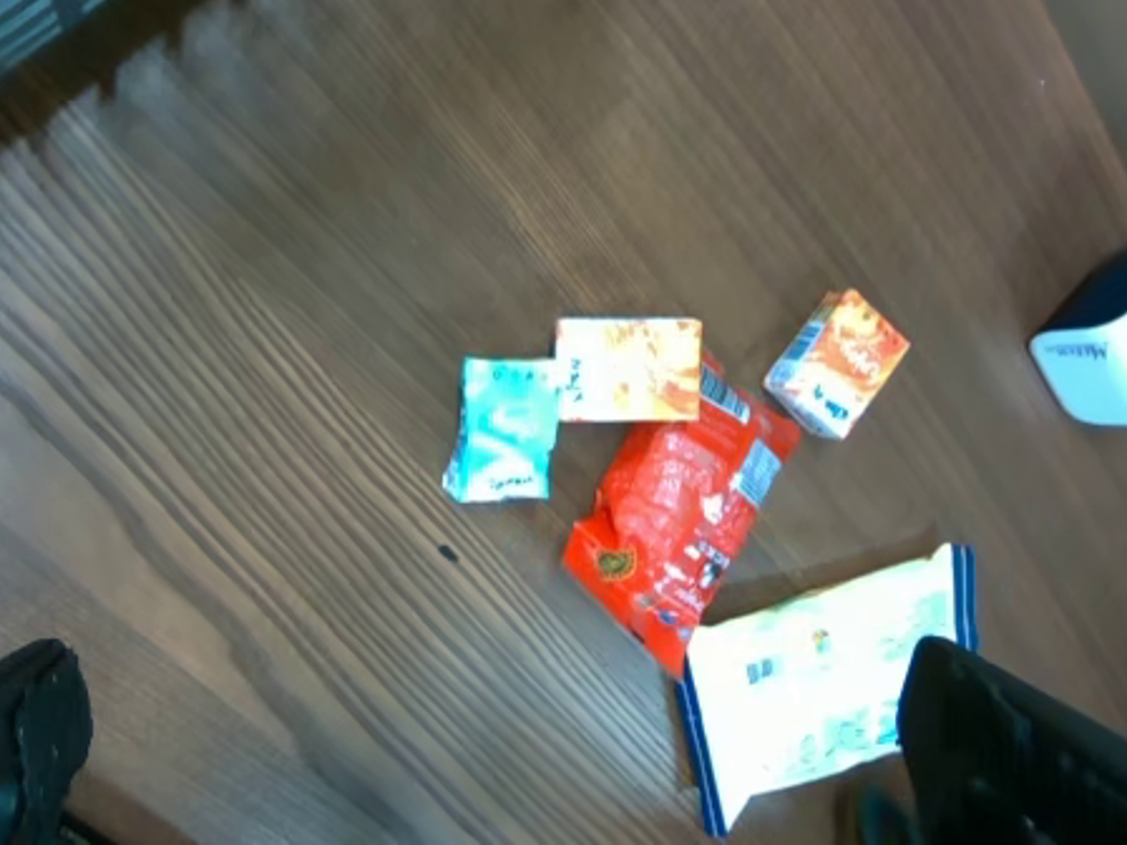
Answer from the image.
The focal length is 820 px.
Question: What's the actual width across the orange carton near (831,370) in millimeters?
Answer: 76

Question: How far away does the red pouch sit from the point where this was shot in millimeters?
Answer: 430

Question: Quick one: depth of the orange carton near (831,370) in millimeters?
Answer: 466

